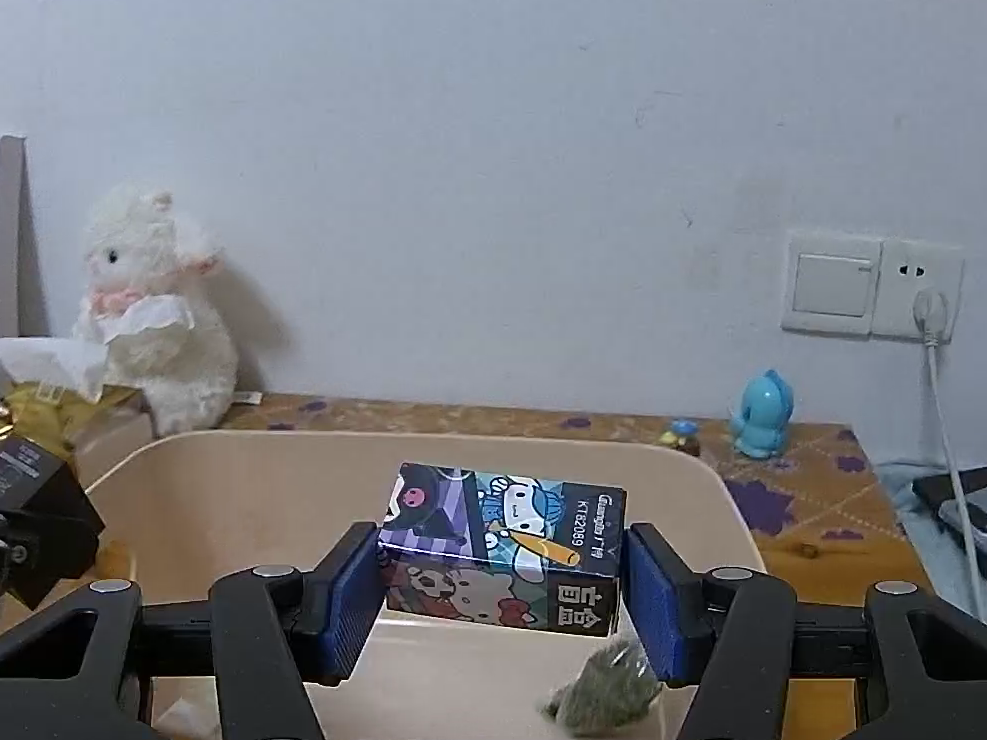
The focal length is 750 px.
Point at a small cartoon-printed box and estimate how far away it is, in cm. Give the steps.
Location: (468, 544)
Endpoints: (378, 534), (619, 563)
Apparent size = √((619 − 378)² + (563 − 534)²) = 243 px
True size ≈ 4.4 cm
Depth = focal length × true size / apparent size = 750 × 4.4 / 243 = 13.6 cm
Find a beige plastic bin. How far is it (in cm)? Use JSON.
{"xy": [201, 508], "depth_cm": 39.2}
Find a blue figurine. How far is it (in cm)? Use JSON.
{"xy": [762, 414], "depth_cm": 58.9}
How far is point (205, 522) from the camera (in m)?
0.40
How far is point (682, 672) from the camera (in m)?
0.10
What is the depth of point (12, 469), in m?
0.19
